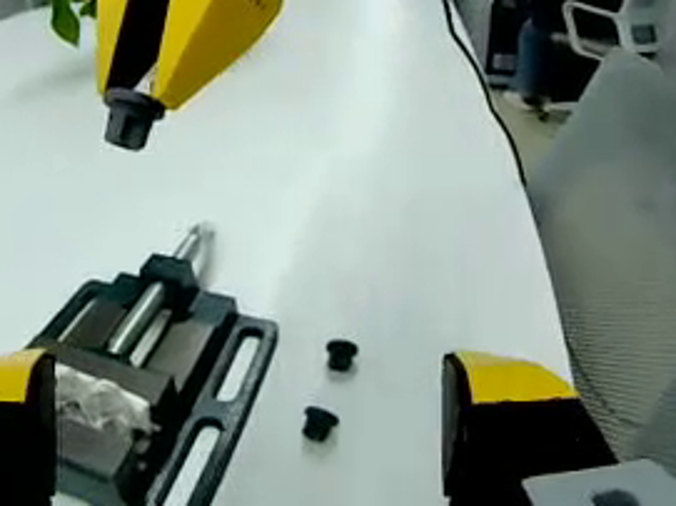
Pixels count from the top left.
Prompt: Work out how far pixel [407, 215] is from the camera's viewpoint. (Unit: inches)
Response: That's 18 in.

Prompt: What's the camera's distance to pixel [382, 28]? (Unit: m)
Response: Its depth is about 1.09 m.

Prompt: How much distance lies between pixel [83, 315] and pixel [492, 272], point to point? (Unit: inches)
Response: 11 in

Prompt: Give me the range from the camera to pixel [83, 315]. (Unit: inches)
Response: 11 in from the camera.

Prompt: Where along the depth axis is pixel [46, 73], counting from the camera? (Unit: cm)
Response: Approximately 75 cm.

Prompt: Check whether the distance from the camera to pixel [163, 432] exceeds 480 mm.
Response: no

